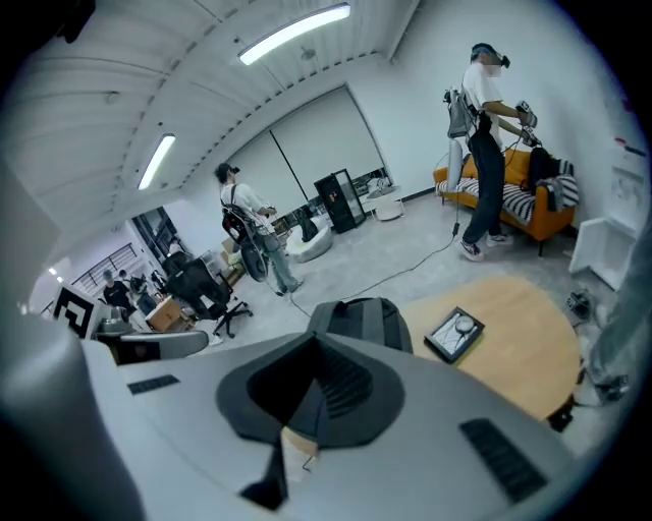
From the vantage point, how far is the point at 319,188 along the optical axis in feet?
8.149

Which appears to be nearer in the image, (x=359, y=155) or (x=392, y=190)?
(x=392, y=190)

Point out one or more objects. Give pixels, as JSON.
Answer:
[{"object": "backpack", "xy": [361, 319]}]

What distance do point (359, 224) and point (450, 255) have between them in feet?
5.800

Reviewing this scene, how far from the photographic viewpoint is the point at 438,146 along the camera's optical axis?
1930 millimetres

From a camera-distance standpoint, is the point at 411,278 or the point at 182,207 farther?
the point at 182,207

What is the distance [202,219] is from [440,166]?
550.6 centimetres

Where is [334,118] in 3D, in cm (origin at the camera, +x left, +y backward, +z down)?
(-29.4, -226.9, -260.7)

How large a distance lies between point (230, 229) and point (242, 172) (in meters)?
2.328

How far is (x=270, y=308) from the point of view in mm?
1838

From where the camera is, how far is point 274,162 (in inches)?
109.80

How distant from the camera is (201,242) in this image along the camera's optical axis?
3.857m

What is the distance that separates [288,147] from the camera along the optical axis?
2619 mm

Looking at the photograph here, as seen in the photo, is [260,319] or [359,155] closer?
[260,319]

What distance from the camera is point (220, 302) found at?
5.212 ft

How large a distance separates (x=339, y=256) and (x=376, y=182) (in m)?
1.679

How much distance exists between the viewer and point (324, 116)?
226.6 centimetres

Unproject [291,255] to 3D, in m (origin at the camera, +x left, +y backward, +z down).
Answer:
(0.456, -2.565, -0.044)
